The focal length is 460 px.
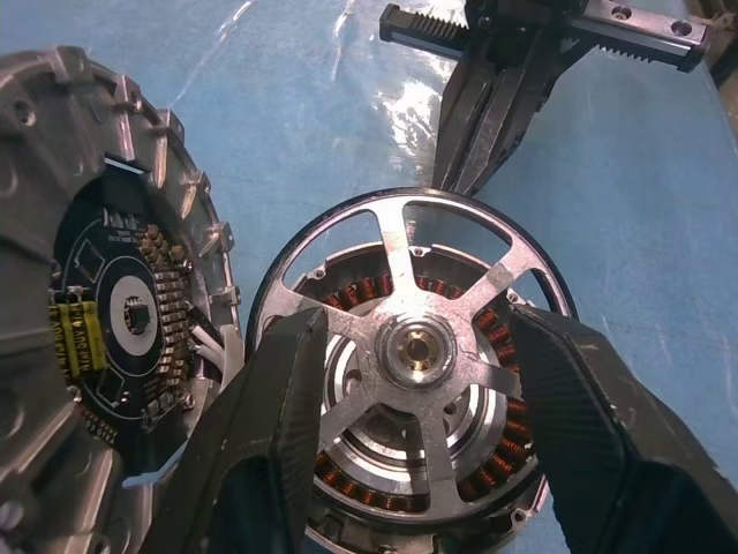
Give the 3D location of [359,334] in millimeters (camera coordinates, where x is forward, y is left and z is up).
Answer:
(117, 3, -13)

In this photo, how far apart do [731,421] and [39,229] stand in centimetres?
22.4

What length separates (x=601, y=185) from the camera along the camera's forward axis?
0.229 m

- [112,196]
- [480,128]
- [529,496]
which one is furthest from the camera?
[480,128]

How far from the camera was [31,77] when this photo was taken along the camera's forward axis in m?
0.066

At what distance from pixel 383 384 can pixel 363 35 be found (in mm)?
244

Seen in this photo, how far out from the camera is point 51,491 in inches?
2.41

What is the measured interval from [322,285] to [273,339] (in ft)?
0.149

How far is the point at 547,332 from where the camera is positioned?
0.083 meters

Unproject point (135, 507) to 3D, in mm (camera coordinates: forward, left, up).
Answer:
(75, 39, -37)

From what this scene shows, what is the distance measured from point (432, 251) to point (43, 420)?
101mm

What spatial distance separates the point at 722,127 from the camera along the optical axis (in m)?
0.262

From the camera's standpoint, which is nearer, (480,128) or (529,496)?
(529,496)

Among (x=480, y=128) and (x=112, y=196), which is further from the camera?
(x=480, y=128)

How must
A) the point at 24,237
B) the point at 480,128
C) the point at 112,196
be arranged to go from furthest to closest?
the point at 480,128, the point at 112,196, the point at 24,237

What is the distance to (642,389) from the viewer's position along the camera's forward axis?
0.068 m

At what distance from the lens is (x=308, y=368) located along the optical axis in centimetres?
9.0

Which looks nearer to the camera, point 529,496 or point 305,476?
point 305,476

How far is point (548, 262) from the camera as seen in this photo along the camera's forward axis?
10.9 cm

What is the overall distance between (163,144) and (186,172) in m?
0.012

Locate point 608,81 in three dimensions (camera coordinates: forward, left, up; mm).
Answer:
(276, -148, 127)

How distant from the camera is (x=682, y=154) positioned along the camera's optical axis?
24.7cm

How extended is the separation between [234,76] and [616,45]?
19.1cm
